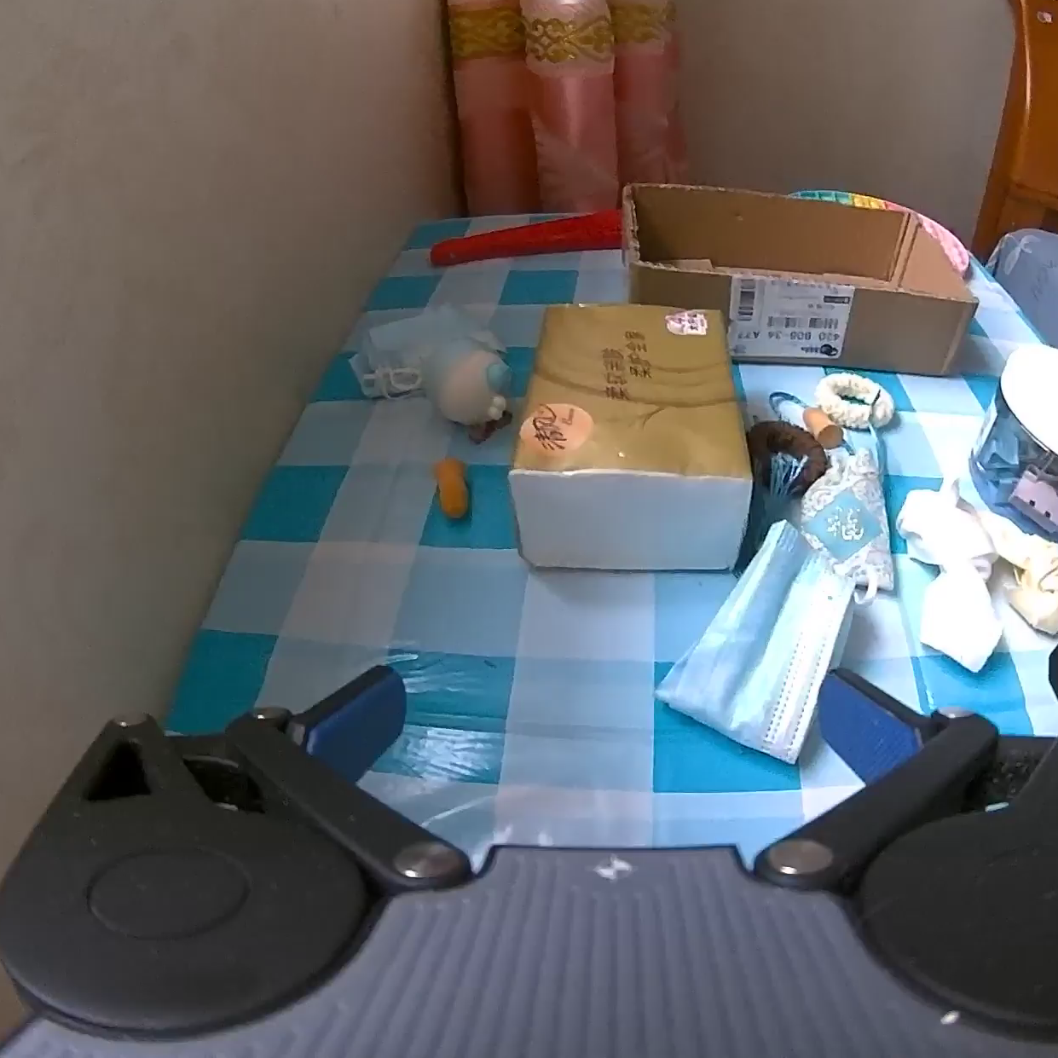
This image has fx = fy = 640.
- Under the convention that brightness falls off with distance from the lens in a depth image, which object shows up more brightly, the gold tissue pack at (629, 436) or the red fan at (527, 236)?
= the gold tissue pack
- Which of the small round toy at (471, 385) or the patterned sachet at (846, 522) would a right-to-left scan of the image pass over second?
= the small round toy
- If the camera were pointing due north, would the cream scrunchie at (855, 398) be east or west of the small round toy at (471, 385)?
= east
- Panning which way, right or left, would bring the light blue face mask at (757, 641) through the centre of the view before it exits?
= right
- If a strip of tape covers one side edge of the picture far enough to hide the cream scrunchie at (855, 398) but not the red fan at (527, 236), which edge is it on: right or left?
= right
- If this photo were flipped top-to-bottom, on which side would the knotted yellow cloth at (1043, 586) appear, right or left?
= right
